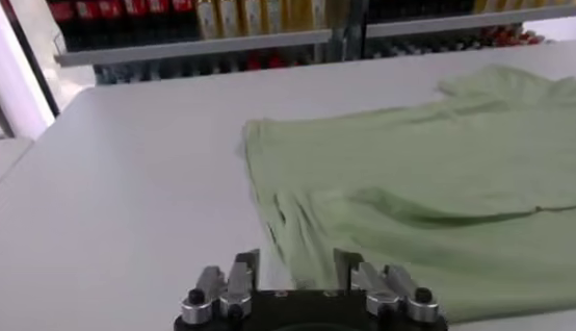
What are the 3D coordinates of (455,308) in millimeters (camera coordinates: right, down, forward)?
(120, 102, 245)

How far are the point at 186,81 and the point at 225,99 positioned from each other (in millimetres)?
114

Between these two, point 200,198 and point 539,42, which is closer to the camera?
point 200,198

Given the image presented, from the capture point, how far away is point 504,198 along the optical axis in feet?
1.132

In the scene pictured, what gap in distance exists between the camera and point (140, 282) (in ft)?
0.914

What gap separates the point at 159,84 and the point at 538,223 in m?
0.596

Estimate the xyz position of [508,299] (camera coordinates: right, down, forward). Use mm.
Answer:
(161, 97, 250)

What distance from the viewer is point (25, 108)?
174.8 cm

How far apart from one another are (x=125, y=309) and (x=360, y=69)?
563 mm

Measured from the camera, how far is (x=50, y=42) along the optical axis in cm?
153.3

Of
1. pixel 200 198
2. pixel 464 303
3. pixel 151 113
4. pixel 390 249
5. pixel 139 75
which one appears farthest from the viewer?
pixel 139 75

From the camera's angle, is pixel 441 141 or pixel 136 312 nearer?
pixel 136 312

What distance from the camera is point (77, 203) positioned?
14.33 inches

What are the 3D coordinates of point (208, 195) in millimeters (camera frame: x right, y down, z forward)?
(-87, 32, 372)

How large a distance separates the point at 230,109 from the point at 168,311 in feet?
1.134

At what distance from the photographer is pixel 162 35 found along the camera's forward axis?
1.103 metres

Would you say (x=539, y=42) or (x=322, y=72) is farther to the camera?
(x=539, y=42)

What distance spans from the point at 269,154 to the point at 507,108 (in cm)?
35.6

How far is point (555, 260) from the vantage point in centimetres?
28.2

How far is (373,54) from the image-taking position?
138.5 centimetres

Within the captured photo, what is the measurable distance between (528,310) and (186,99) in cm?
52.3

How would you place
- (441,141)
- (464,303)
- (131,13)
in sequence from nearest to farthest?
1. (464,303)
2. (441,141)
3. (131,13)

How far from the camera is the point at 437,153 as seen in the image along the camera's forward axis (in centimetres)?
42.0
